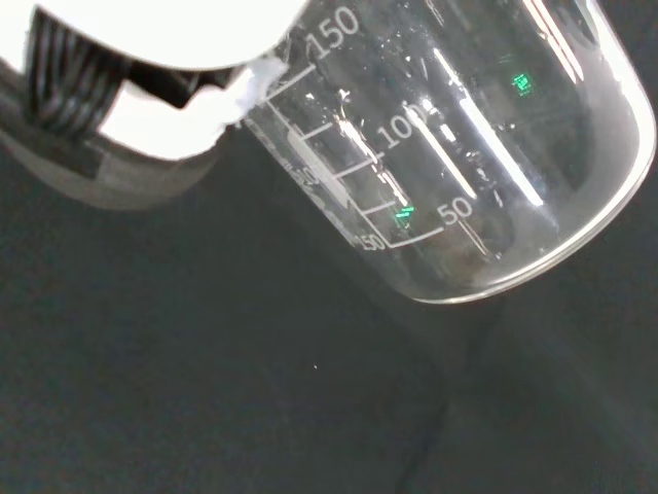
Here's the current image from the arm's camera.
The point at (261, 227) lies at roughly 276 millimetres from the camera.
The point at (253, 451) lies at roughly 274 millimetres from the camera.
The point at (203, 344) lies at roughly 262 millimetres from the camera.
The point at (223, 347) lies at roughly 267 millimetres from the camera.
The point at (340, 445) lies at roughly 297 millimetres from the camera.
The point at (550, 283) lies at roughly 373 millimetres from the camera.
